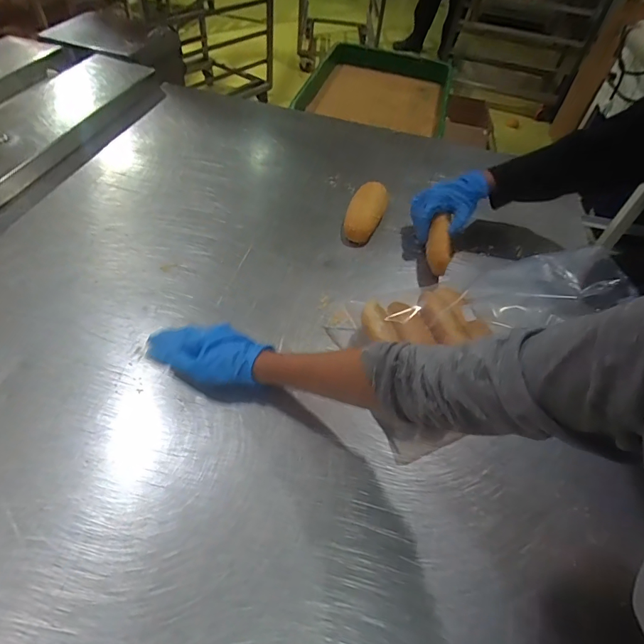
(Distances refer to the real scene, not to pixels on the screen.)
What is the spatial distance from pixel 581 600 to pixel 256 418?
38.9 centimetres

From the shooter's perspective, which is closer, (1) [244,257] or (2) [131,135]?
(1) [244,257]

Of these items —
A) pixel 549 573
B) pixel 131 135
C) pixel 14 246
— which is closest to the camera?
pixel 549 573

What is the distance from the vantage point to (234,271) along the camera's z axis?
2.219ft

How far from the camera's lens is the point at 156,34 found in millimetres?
1172

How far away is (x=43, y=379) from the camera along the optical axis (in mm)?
531

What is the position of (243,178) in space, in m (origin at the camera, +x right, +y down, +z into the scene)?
(-0.158, -0.288, 0.840)

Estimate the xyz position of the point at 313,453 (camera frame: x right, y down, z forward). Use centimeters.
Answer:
(-1.1, 15.7, 49.8)

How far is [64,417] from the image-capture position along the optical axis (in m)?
0.50

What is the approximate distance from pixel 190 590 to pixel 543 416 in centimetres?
36.0

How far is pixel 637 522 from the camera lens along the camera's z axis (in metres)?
0.47

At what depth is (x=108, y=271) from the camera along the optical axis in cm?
65.4

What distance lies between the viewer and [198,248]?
0.71 metres

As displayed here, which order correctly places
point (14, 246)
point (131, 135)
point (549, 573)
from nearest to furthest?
1. point (549, 573)
2. point (14, 246)
3. point (131, 135)

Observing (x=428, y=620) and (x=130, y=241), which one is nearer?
(x=428, y=620)

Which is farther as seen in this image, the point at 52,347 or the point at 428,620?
the point at 52,347

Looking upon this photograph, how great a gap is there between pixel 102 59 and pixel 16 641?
3.967 ft

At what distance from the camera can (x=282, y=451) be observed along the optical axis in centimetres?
49.7

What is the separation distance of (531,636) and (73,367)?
0.59m

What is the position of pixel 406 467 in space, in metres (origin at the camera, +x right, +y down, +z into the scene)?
(0.101, 0.173, 0.497)

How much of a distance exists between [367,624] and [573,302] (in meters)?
0.45

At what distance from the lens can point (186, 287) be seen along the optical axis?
64.7 centimetres

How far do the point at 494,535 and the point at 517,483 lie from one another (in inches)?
2.68
